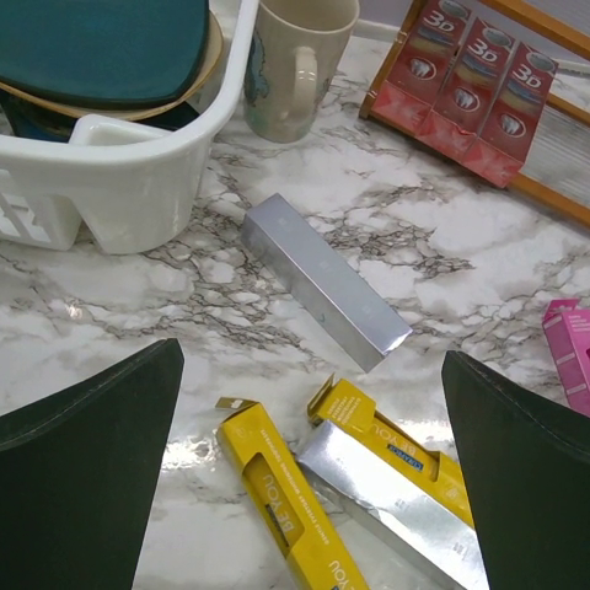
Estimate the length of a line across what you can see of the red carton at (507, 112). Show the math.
Real size ≈ 5.4 cm
Edges: (492, 105), (536, 127)
Size in pixels = √((536 - 492)² + (127 - 105)²) = 49 px
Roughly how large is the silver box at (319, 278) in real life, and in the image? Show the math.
Real size ≈ 16.6 cm
Edges: (252, 208), (389, 351)
Size in pixels = √((389 - 252)² + (351 - 208)²) = 198 px
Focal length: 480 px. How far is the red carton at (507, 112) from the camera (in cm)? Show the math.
Distance = focal length · real size / size in pixels = 480 · 5.4 / 49 = 52.9 cm
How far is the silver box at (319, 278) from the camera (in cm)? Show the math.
Distance = focal length · real size / size in pixels = 480 · 16.6 / 198 = 40.2 cm
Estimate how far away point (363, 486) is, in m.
0.338
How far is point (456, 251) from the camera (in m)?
0.502
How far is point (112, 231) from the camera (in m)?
0.353
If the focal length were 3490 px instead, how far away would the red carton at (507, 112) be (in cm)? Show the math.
Distance = focal length · real size / size in pixels = 3490 · 5.4 / 49 = 384.6 cm
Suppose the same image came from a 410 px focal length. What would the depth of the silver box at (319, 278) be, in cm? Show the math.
Distance = focal length · real size / size in pixels = 410 · 16.6 / 198 = 34.4 cm
